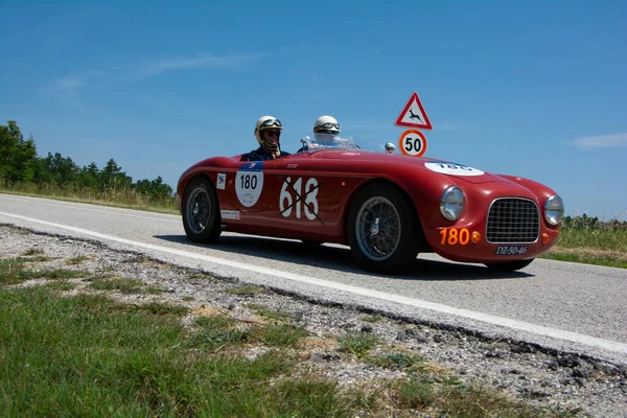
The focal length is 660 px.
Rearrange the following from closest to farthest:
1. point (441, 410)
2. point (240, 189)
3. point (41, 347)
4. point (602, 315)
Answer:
point (441, 410) → point (41, 347) → point (602, 315) → point (240, 189)

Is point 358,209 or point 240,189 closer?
point 358,209

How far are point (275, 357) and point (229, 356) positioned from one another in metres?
0.18

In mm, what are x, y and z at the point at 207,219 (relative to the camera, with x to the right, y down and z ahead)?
(-1214, 126, 7520)

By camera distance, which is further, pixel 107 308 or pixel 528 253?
pixel 528 253

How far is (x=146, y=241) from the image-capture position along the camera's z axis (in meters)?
7.18

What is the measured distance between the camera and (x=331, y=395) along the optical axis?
7.14 ft

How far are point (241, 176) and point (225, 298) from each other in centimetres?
322

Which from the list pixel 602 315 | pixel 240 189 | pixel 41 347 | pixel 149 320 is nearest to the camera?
pixel 41 347

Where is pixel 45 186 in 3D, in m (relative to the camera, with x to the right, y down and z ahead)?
(-10.94, -0.92, 26.83)

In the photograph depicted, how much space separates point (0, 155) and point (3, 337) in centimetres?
4360

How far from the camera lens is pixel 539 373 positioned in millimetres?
2709

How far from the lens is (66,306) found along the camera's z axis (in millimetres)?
3373

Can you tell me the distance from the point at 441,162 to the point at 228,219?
8.38 ft

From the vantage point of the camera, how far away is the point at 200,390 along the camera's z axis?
7.12 feet

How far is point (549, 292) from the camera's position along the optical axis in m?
4.94

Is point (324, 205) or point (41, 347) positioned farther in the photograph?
point (324, 205)

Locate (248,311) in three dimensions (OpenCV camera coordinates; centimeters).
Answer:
(-36, 57, 362)

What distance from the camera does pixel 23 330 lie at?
111 inches

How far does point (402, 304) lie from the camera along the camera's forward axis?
13.1ft

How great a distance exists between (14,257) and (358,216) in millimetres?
2916

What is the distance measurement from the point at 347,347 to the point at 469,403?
81 cm

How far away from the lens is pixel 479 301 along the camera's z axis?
433 cm
